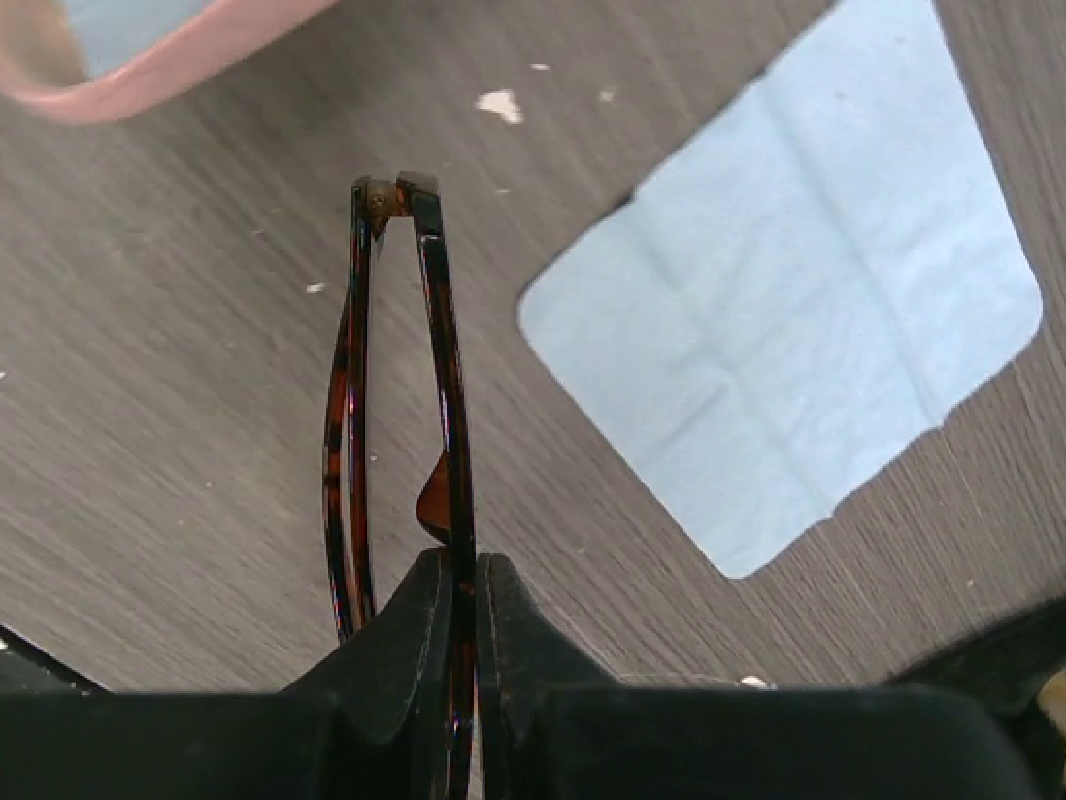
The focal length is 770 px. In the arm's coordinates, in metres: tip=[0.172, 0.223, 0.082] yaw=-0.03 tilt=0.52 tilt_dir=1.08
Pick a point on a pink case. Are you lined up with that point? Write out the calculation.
Pink case: pixel (224, 33)
Spot straight below the gripper: (404, 437)
Gap right in the image: about -0.034 m
Gap up in the image: about 0.092 m
Image right, in the arm's axes = (cos(yaw), sin(yaw)) = (cos(-0.03), sin(-0.03)) = (1.000, -0.030)
Image up, in the arm's axes = (-sin(yaw), cos(yaw)) = (0.030, 1.000)
Move = gap right * image right + gap up * image up = -0.034 * (1.000, -0.030) + 0.092 * (0.030, 1.000) = (-0.031, 0.093) m
Goal = tip + move = (0.172, 0.223) + (-0.031, 0.093) = (0.141, 0.316) m
Distance to move = sqrt((-0.031)^2 + 0.093^2) = 0.098 m
Lined up (within 0.02 m)? 0.098 >= 0.02, so no
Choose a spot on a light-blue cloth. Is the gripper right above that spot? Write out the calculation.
Light-blue cloth: pixel (810, 282)
Spot straight below the gripper: (404, 437)
Gap right in the image: about 0.122 m
Gap up in the image: about 0.038 m
Image right, in the arm's axes = (cos(yaw), sin(yaw)) = (cos(-0.03), sin(-0.03)) = (1.000, -0.030)
Image up, in the arm's axes = (-sin(yaw), cos(yaw)) = (0.030, 1.000)
Move = gap right * image right + gap up * image up = 0.122 * (1.000, -0.030) + 0.038 * (0.030, 1.000) = (0.123, 0.034) m
Goal = tip + move = (0.172, 0.223) + (0.123, 0.034) = (0.295, 0.257) m
Distance to move = sqrt(0.123^2 + 0.034^2) = 0.128 m
Lined up (within 0.02 m)? 0.128 >= 0.02, so no
